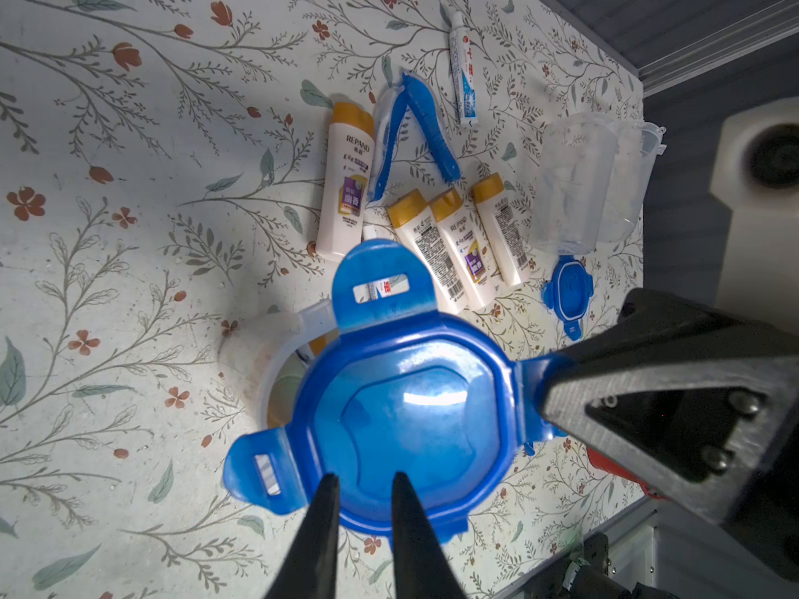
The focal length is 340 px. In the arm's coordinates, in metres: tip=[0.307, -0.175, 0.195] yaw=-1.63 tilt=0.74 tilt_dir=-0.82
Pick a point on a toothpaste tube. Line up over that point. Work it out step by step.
Toothpaste tube: at (464, 66)
Going straight down, the gripper lands at: (327, 461)
Error right in the picture: about 0.220 m
Error up in the picture: about 0.288 m
Picture right, in the arm's axes = (cos(yaw), sin(yaw)) = (cos(-1.63), sin(-1.63)) = (-0.059, -0.998)
Picture up, in the arm's axes = (-sin(yaw), cos(yaw)) = (0.998, -0.059)
Move = error right * picture right + error up * picture up = 0.220 * (-0.059, -0.998) + 0.288 * (0.998, -0.059) = (0.274, -0.237) m
New position = tip + move = (0.307, -0.175) + (0.274, -0.237) = (0.581, -0.412) m
Length of the move = sqrt(0.274^2 + (-0.237)^2) = 0.362 m
Lined up before moving (within 0.02 m)? 0.362 >= 0.02, so no
